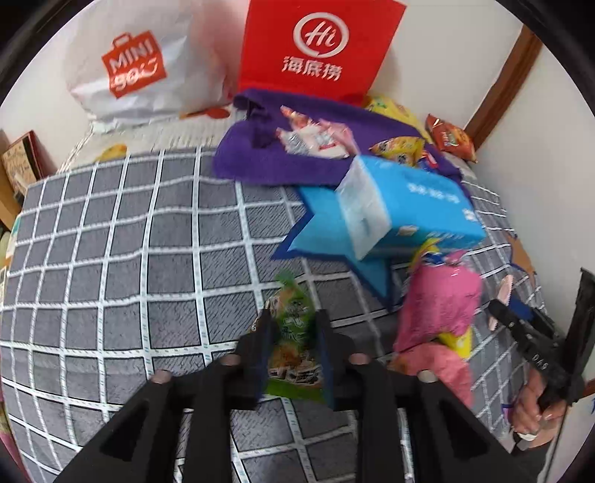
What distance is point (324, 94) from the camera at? Its depth is about 31.4 cm.
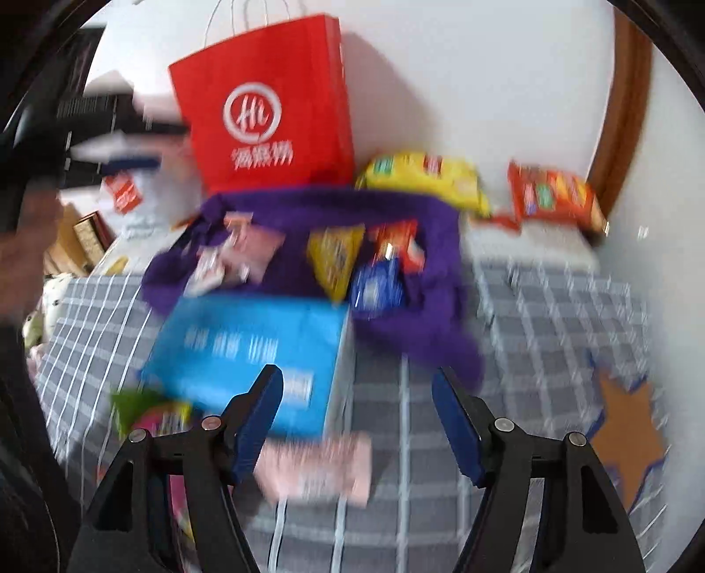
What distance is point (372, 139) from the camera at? Its depth is about 38.4 cm.
